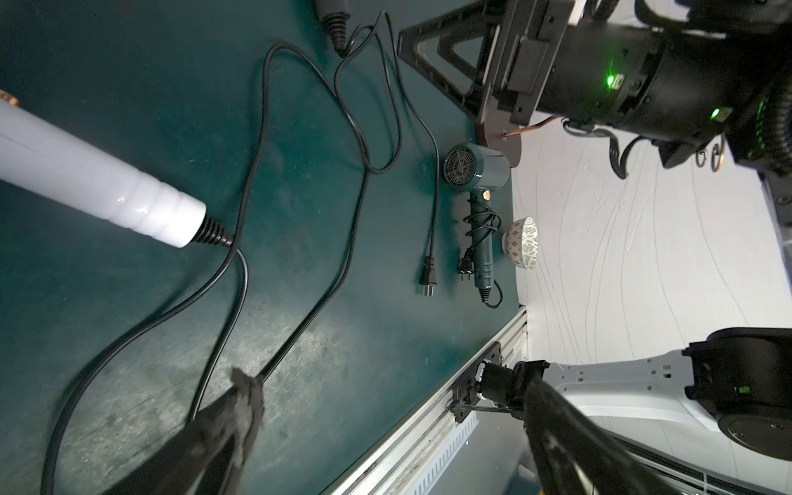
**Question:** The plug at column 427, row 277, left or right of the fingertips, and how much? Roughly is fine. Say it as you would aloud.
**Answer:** Five centimetres right

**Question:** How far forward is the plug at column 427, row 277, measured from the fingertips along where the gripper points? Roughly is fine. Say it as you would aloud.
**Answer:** Twenty-nine centimetres

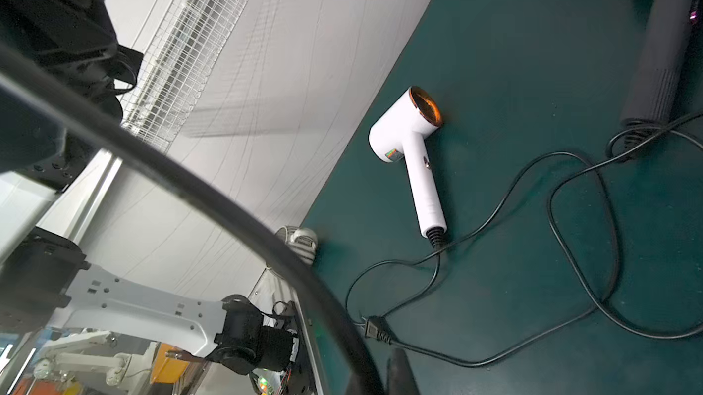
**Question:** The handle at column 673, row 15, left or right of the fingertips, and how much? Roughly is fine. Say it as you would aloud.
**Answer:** Twenty-seven centimetres right

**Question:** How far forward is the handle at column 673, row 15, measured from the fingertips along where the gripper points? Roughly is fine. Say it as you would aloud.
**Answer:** Twenty-seven centimetres

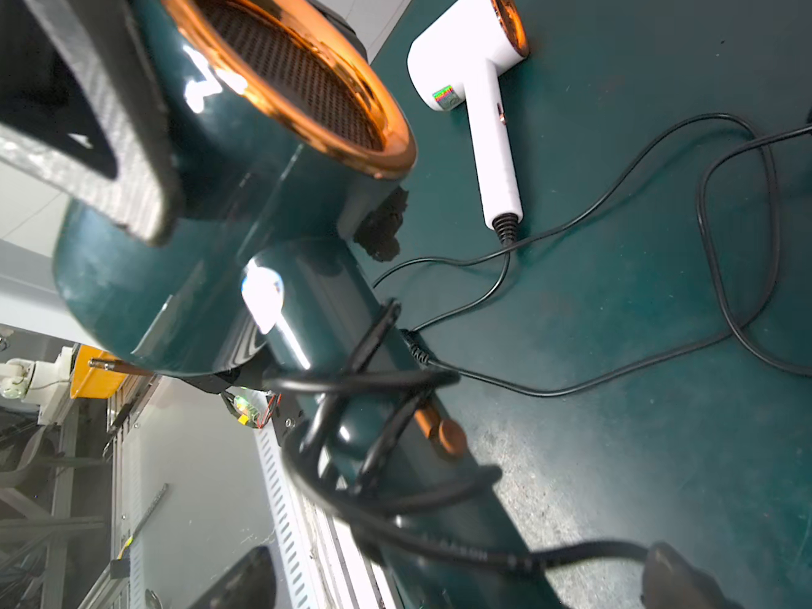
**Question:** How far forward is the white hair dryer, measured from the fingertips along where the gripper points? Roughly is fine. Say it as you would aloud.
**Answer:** Forty-two centimetres

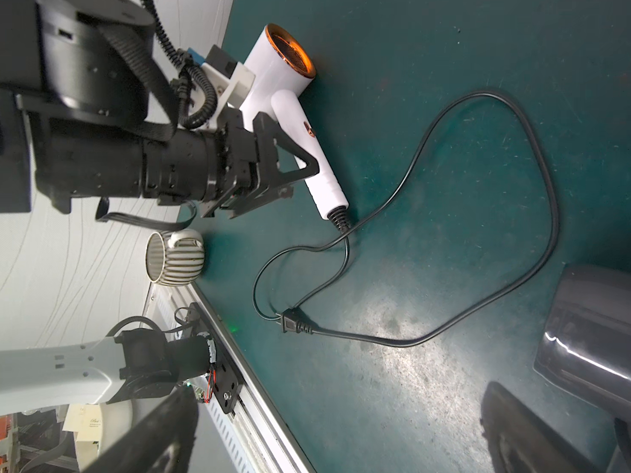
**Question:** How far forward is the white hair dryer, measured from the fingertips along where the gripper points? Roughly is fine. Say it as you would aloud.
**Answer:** Thirty-three centimetres

